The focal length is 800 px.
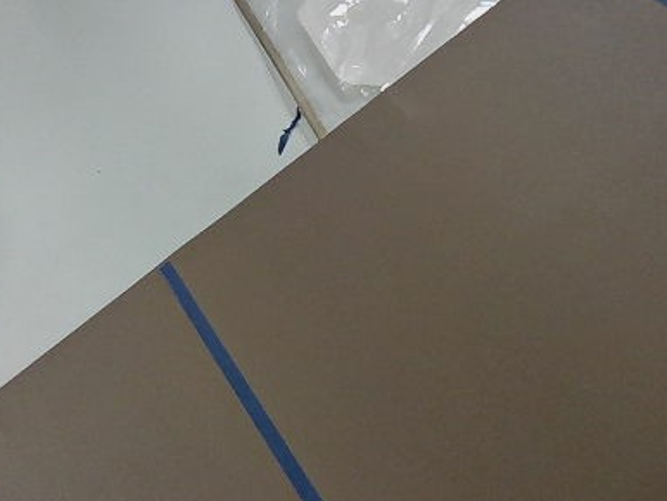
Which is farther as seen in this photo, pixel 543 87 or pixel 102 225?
pixel 102 225

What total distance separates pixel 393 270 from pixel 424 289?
0.026 metres

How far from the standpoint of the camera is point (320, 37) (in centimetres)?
78.5

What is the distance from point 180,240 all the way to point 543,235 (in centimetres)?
35.0

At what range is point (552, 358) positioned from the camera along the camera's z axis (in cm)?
48.1

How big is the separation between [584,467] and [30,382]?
0.384 meters

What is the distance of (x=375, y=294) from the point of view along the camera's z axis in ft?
1.754

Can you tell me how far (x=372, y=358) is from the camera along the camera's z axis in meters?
0.516

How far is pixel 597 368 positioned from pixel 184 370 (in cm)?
26.9

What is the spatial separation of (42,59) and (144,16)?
0.129 meters

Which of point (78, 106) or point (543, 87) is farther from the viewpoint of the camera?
point (78, 106)

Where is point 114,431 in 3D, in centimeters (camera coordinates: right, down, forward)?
(-14.7, 12.2, 54.9)

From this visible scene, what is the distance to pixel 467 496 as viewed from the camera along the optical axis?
462mm

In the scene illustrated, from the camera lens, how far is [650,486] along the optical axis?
435mm

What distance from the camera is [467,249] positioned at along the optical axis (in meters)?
0.529

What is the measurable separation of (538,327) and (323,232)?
163 mm

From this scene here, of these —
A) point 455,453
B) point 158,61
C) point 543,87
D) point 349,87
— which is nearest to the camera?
point 455,453

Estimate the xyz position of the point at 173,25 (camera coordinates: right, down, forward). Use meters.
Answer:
(-0.174, -0.246, 0.866)

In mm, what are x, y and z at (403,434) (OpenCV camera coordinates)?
(42, 110, 489)

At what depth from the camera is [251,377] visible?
536mm

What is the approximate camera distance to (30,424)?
572 mm

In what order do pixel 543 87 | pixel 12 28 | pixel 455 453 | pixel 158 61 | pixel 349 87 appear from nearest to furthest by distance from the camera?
1. pixel 455 453
2. pixel 543 87
3. pixel 349 87
4. pixel 158 61
5. pixel 12 28

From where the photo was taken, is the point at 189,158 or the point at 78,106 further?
the point at 78,106
